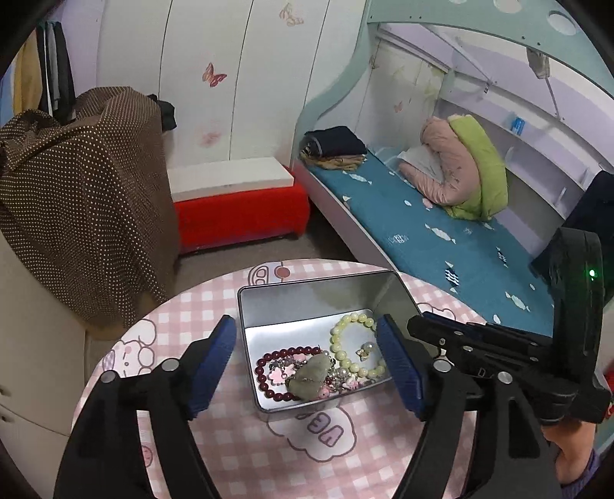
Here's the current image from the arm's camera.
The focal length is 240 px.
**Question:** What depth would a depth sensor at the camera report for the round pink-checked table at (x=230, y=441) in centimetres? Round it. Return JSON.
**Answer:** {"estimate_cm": 14}

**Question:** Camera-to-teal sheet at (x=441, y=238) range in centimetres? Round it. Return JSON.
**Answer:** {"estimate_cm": 96}

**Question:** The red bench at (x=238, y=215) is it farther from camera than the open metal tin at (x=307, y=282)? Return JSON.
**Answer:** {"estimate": true}

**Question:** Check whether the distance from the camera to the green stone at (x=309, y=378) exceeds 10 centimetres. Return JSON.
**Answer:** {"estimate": true}

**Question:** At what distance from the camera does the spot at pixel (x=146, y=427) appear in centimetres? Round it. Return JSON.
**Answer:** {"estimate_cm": 13}

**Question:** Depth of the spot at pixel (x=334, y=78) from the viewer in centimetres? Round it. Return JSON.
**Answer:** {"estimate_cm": 110}

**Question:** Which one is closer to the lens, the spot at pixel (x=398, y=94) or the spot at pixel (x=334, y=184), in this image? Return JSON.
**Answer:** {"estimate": "spot at pixel (x=334, y=184)"}

